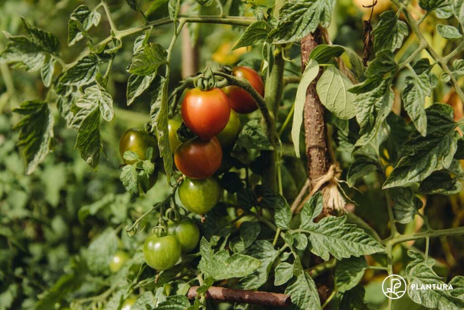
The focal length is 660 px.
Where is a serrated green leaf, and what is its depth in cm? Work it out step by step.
Pixel: (161, 120)
Opposite edges: (156, 76), (168, 182)
Size in the image = √((168 − 156)² + (182 − 76)²) = 107 px
Actual size ≈ 10.2 cm
Depth = focal length × actual size ÷ size in the image = 660 × 10.2 ÷ 107 = 62.9 cm
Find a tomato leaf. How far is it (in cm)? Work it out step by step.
Pixel: (301, 100)
Opposite edges: (295, 153), (311, 59)
Size in the image = √((311 − 295)² + (153 − 59)²) = 95 px
Actual size ≈ 9.3 cm
Depth = focal length × actual size ÷ size in the image = 660 × 9.3 ÷ 95 = 64.6 cm
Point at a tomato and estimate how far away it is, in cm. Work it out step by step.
Pixel: (205, 112)
Opposite edges: (198, 89), (211, 137)
Size in the image = √((211 − 198)² + (137 − 89)²) = 50 px
Actual size ≈ 4.9 cm
Depth = focal length × actual size ÷ size in the image = 660 × 4.9 ÷ 50 = 64.7 cm
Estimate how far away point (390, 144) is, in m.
0.805
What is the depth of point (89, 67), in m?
0.683
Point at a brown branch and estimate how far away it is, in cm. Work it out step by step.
Pixel: (242, 296)
Opposite edges: (189, 291), (291, 301)
Size in the image = √((291 − 189)² + (301 − 291)²) = 102 px
Actual size ≈ 10.5 cm
Depth = focal length × actual size ÷ size in the image = 660 × 10.5 ÷ 102 = 67.9 cm
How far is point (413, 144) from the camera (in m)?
0.640
